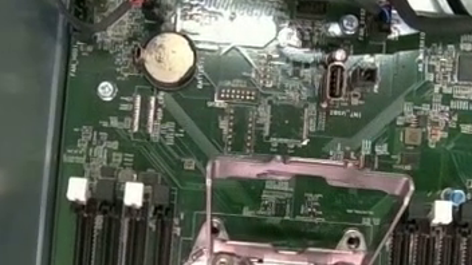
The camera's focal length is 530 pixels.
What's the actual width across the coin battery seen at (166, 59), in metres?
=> 0.023 metres.
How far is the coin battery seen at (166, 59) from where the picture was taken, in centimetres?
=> 20.7 centimetres.
